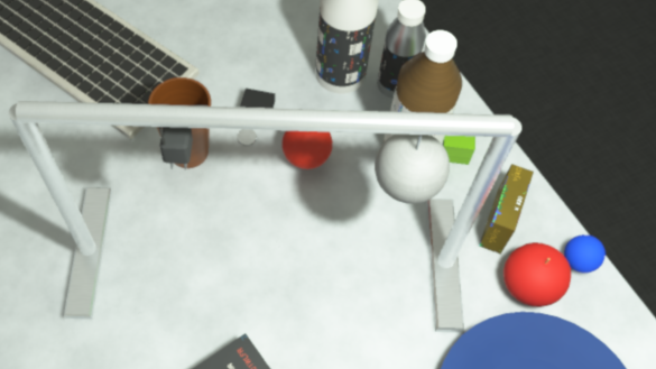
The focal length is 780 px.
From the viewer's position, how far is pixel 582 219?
200.7cm

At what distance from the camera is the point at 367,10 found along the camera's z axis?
889 mm

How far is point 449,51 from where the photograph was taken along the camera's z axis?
0.792 meters

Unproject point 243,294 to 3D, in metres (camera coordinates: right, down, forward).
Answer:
(-0.094, 0.123, 0.875)

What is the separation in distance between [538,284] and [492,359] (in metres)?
0.094

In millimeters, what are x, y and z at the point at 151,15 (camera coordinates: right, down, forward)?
(-242, -233, 1060)

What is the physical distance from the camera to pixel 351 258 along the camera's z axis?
0.904 metres

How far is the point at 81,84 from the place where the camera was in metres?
0.977

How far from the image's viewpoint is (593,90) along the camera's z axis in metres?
2.203

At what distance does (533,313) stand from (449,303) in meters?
0.088

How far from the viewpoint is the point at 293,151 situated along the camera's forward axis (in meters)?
0.918

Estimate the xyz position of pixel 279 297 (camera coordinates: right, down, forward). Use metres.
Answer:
(-0.054, 0.126, 0.875)

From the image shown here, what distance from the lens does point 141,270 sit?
0.880 m

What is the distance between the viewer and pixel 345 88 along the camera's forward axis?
1.005 meters
